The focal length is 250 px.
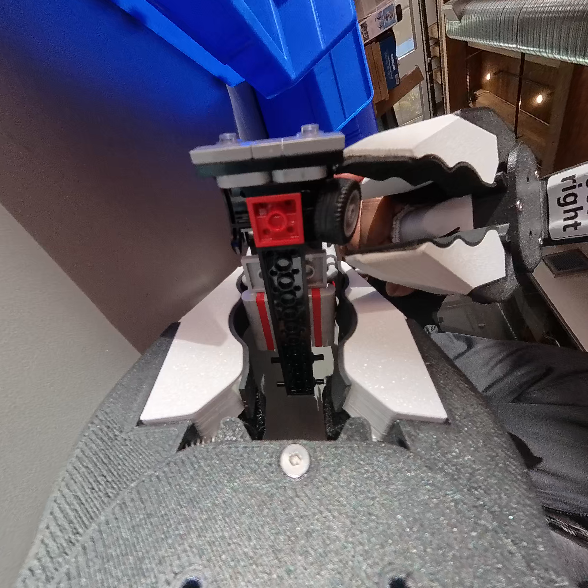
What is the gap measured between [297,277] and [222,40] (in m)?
0.143

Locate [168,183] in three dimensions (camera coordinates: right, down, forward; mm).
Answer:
(-65, -57, 127)

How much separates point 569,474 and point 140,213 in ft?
1.203

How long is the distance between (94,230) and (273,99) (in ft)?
0.733

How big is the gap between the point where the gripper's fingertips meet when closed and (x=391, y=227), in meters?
0.071

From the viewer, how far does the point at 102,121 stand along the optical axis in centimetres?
10.3

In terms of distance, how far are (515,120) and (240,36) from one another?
605.9 cm

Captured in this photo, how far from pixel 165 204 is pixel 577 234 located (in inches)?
9.06

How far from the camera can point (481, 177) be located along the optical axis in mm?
114

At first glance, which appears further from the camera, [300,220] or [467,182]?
[467,182]

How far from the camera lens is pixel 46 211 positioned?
0.262 feet

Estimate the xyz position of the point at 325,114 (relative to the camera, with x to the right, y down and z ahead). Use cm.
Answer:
(2.8, -16.0, 21.9)

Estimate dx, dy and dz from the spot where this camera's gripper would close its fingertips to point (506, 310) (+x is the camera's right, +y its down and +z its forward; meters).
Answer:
(3.444, 0.276, 3.842)

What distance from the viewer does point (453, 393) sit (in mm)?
67

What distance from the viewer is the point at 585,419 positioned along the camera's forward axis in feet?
0.751

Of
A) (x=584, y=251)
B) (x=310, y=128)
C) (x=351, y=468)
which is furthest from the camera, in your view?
(x=584, y=251)

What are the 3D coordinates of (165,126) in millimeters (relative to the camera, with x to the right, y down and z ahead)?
(-69, -90, 133)

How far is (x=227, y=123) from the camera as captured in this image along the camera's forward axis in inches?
7.49

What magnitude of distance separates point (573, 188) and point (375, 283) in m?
0.122

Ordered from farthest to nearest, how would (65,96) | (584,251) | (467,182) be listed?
(584,251), (467,182), (65,96)

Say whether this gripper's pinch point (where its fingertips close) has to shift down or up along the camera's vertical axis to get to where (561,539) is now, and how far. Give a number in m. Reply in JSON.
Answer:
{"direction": "down", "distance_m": 0.195}

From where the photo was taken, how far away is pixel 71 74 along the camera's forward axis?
0.095m

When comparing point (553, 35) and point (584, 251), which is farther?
point (584, 251)

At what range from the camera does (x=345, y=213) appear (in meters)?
0.073

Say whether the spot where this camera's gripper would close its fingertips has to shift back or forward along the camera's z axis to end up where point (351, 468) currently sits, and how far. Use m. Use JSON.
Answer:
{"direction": "back", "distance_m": 0.103}

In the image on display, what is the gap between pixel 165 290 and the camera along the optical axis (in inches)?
4.44

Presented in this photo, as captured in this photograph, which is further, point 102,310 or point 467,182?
point 467,182
